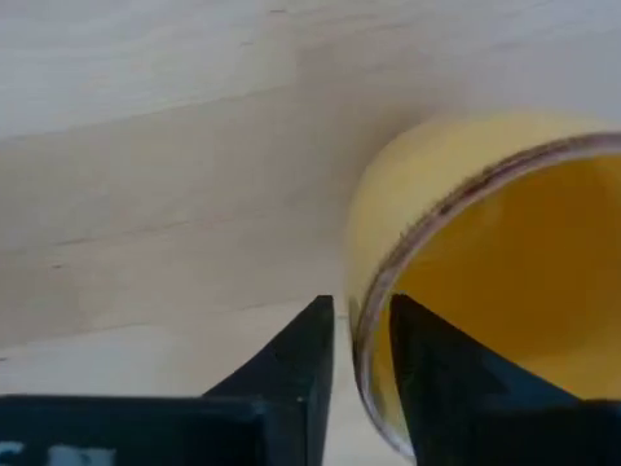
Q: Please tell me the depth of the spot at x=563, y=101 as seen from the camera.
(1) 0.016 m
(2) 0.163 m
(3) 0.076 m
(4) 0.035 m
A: (2)
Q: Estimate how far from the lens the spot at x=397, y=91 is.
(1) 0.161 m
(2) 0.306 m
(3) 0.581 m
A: (1)
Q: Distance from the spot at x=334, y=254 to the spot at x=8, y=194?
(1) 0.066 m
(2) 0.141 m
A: (2)
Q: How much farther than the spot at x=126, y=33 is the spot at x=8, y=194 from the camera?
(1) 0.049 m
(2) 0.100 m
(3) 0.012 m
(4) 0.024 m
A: (4)
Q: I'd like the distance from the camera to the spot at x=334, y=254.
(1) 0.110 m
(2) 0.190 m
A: (2)
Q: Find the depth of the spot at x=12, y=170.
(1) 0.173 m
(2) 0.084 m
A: (1)
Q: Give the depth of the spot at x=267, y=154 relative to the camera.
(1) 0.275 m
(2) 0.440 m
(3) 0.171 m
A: (3)
